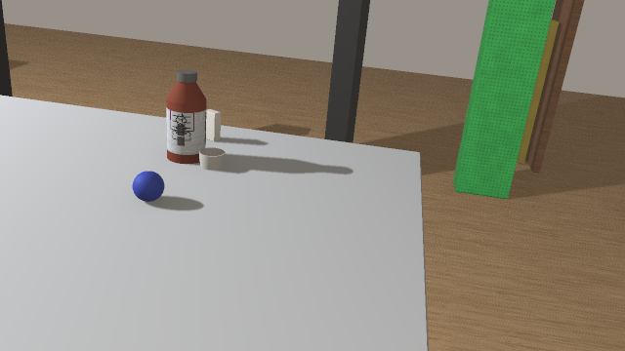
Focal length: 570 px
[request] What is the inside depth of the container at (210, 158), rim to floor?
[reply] 1.7 cm
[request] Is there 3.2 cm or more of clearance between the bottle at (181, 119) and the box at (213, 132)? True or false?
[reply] True
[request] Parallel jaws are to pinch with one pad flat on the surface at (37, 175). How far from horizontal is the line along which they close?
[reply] 90°
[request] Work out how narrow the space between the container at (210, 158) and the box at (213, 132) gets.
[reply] 9.4 cm
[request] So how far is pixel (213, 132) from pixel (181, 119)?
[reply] 12.9 cm
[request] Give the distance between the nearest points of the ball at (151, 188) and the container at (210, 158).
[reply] 11.0 cm
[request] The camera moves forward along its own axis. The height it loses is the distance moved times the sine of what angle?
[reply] 22°
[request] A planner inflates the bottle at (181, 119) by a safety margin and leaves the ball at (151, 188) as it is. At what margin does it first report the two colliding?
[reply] 11.8 cm
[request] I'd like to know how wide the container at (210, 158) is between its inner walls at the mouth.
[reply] 3.6 cm
